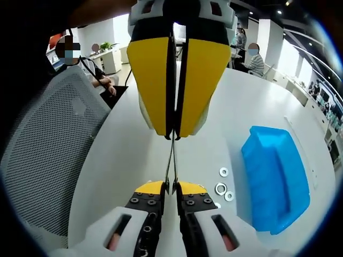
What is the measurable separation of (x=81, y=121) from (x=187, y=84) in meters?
0.24

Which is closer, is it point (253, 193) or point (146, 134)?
point (253, 193)

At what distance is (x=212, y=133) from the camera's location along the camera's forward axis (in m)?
0.21

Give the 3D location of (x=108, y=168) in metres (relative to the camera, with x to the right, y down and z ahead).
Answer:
(-0.102, 0.060, 0.153)

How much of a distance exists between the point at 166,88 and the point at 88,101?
24.9cm

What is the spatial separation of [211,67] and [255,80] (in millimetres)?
710

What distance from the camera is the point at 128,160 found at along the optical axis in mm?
166

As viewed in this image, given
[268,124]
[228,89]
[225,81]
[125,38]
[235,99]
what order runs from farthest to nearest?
[125,38], [225,81], [228,89], [235,99], [268,124]

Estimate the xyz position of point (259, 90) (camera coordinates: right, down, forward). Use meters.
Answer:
(0.399, -0.188, 0.381)

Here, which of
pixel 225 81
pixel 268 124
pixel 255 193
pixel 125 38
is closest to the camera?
pixel 255 193

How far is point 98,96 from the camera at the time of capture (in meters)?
0.22

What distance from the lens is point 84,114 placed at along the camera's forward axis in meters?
0.19

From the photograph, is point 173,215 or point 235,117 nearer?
point 173,215

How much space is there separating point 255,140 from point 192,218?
14.4 centimetres

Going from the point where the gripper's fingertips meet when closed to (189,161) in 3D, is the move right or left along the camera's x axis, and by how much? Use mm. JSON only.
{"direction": "right", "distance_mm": 22}

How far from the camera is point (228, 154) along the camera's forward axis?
0.572ft

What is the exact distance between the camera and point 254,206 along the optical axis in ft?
0.33

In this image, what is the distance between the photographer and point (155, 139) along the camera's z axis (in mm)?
195

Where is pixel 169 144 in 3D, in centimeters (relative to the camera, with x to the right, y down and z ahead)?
(-0.4, 2.3, 18.8)

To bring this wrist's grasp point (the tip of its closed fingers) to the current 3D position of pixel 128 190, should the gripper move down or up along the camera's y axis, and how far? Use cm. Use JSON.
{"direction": "down", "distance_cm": 2.1}

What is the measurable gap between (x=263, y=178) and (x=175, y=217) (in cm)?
12.5

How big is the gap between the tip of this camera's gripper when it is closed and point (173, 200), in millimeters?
29

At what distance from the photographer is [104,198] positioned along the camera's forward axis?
12.0 cm

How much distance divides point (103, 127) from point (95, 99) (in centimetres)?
7.2

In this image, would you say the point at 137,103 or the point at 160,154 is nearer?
the point at 160,154

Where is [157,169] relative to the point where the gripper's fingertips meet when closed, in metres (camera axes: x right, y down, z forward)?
(-0.025, -0.006, 0.033)

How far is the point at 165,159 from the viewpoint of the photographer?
17.0 cm
